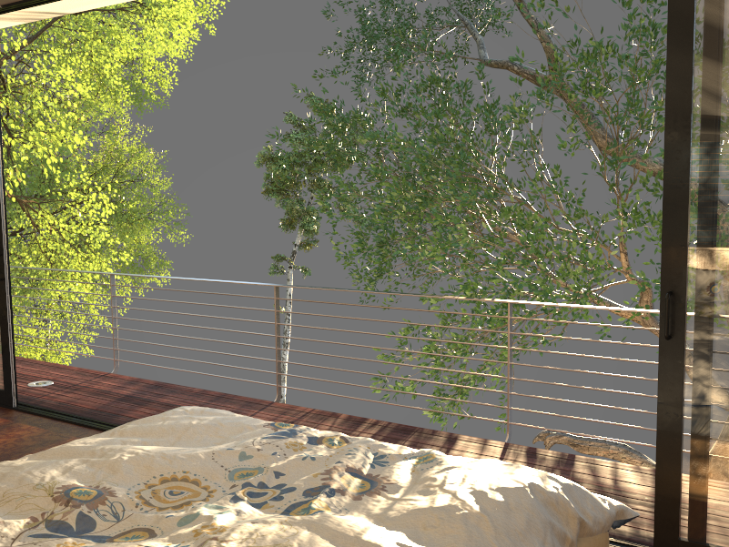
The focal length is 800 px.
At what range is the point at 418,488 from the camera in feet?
6.79

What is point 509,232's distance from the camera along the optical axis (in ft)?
36.6

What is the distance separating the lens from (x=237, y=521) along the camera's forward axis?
1.87 metres

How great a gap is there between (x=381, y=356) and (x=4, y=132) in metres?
8.21

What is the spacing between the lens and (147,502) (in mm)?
2026

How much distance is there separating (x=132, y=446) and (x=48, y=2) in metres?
3.35

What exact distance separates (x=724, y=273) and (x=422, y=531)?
4.92ft

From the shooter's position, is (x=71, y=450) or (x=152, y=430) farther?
(x=152, y=430)

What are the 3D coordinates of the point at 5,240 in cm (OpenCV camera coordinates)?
(-226, -21, 511)

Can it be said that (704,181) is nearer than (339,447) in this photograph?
No

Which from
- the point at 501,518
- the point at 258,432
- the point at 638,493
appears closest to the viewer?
the point at 501,518

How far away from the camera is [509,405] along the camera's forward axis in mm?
4345

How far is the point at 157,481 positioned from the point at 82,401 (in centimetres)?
343

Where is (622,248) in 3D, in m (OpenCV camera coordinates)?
(2.83, -0.28, 8.75)

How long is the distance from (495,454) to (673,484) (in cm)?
136

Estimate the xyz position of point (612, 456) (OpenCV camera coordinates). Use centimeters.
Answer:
(371, 274, 1195)

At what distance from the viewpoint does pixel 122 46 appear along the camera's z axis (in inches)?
459

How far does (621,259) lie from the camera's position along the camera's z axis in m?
8.88

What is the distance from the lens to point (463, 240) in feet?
23.1

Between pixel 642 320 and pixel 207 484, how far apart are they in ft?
28.0

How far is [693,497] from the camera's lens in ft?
9.18

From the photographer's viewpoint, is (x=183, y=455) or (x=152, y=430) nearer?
(x=183, y=455)

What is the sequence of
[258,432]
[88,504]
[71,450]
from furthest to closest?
[258,432] → [71,450] → [88,504]
